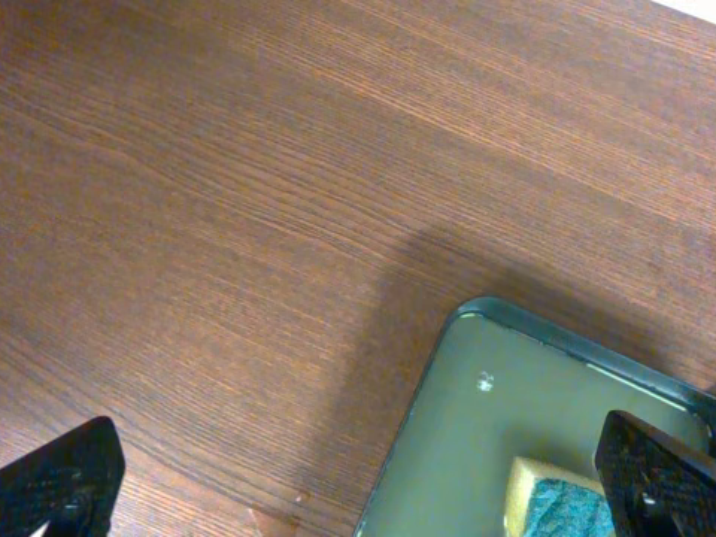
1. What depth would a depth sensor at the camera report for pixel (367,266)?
Around 310 mm.
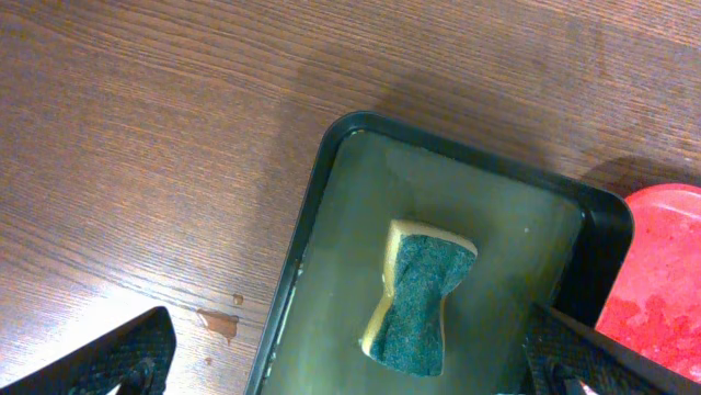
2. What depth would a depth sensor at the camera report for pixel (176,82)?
Around 243 mm.
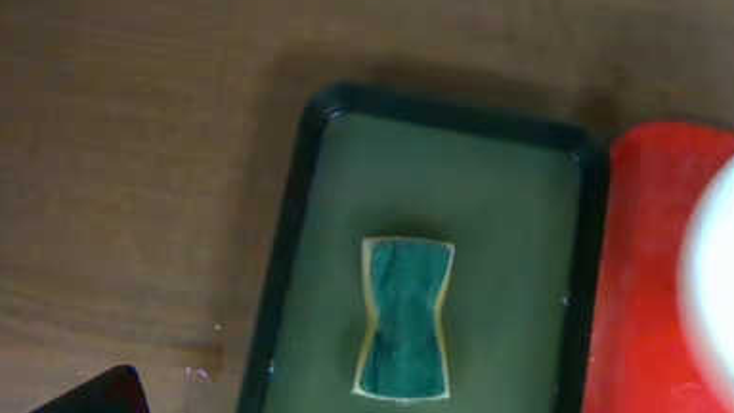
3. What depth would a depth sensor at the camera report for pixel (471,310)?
Around 384 mm.
